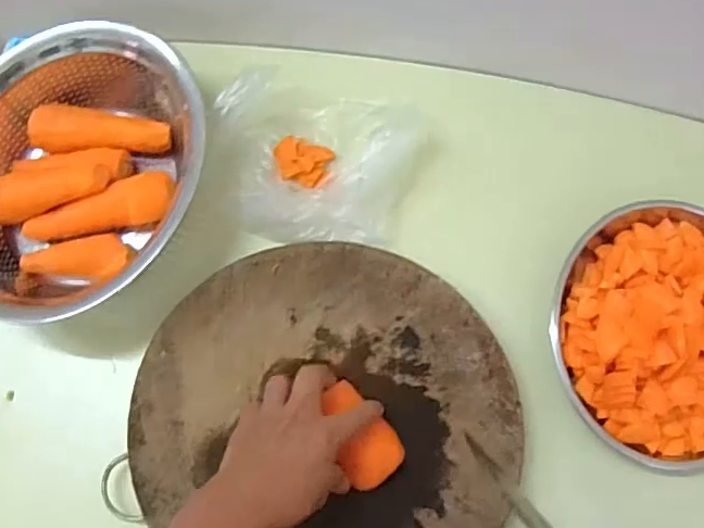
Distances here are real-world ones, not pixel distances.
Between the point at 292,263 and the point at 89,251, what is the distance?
0.619ft

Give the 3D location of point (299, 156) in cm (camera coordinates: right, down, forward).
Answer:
(-4.9, -10.1, 62.2)

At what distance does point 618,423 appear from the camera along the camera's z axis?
0.54 meters

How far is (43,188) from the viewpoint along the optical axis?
58.5cm

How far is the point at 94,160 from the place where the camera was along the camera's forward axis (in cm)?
59.1

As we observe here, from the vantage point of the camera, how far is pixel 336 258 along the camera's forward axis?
0.57 metres

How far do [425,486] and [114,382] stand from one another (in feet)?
0.97

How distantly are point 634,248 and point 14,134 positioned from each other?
621mm

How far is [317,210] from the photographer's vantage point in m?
0.58

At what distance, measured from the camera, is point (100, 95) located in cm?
64.1

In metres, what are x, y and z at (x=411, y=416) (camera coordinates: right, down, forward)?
(0.048, 0.125, 0.536)

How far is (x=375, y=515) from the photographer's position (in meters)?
0.52

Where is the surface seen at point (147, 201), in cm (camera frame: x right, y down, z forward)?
(-18.6, -5.9, 59.0)

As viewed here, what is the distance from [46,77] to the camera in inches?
24.31

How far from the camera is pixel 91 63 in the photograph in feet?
2.03
